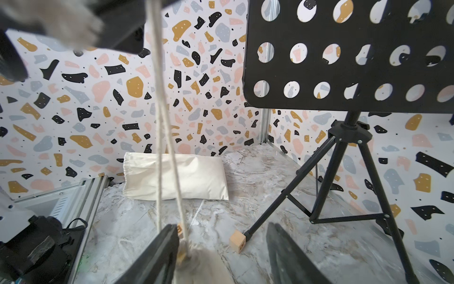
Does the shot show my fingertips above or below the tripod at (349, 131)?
below

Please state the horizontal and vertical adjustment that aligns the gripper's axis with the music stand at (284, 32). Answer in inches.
2.9 in right, 4.4 in up

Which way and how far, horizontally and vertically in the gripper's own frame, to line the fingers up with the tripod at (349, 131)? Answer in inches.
8.7 in right, 1.0 in down

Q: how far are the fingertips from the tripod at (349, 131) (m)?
0.298 m

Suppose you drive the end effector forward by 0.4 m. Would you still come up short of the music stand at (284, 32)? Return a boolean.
false

